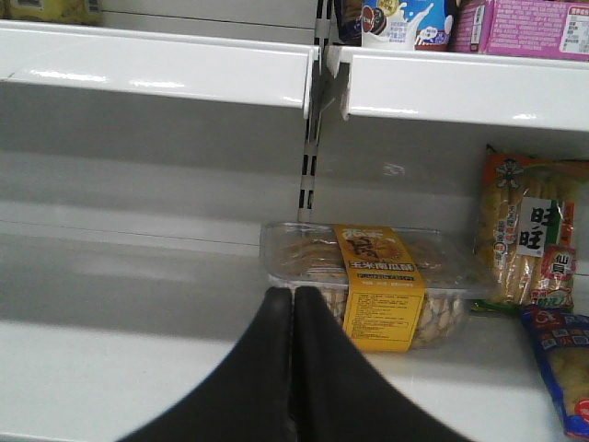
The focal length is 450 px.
(1) What would a ruler say the yellow label at pixel 387,287 is, lengthwise (inches)?
Solution: Around 5.8 in
(2) In the real world, how wide is the yellow label at pixel 387,287 (inches)?
Solution: Around 2.8 in
(3) What's the depth of the yellow label at pixel 387,287 in this frame (inches)?
Solution: Around 16.9 in
(4) Tell me the distance between the pink box at pixel 520,28 and the yellow label at pixel 387,287. Measure in inches.
Solution: Around 9.5 in
